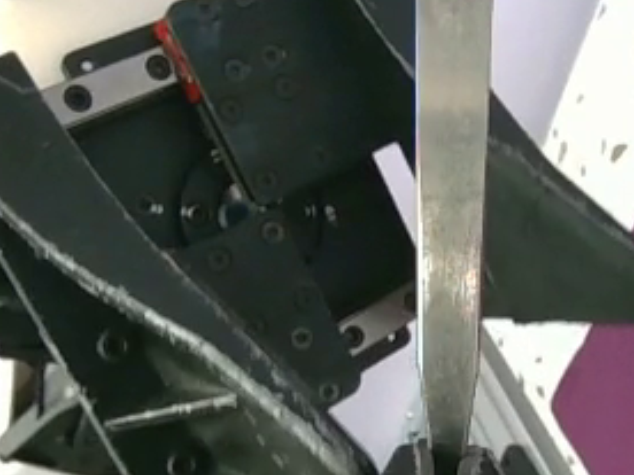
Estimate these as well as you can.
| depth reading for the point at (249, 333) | 6.5 inches. |
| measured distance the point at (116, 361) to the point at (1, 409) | 8.0 inches. |
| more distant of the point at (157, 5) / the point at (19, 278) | The point at (157, 5). |
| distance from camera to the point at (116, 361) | 7.6 inches. |
